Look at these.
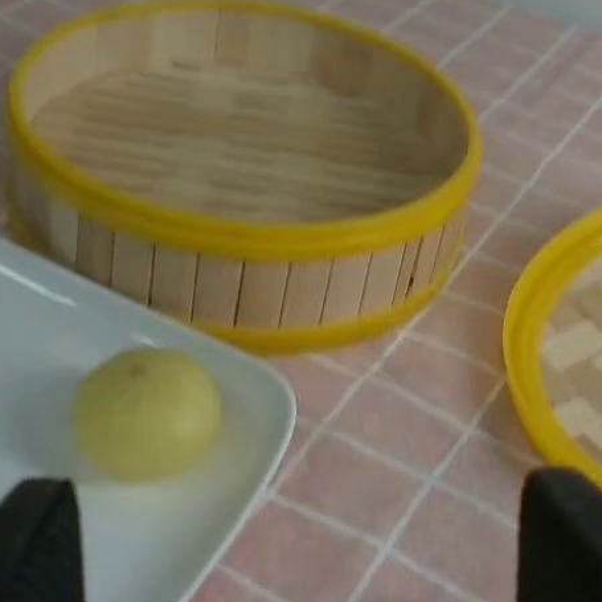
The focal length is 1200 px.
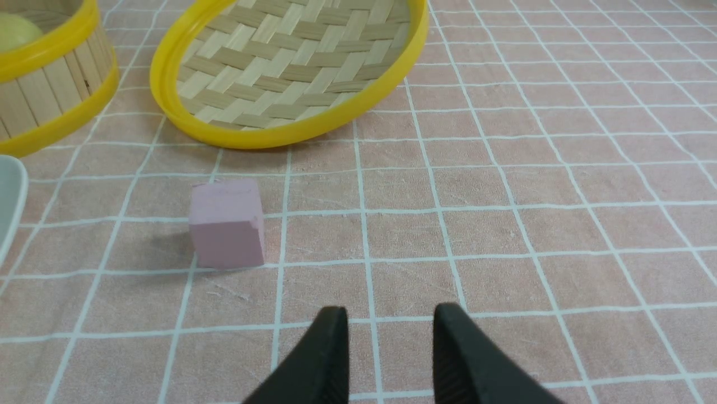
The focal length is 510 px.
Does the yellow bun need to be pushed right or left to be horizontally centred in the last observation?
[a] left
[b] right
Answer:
[b] right
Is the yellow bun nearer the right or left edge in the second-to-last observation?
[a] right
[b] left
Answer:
[b] left
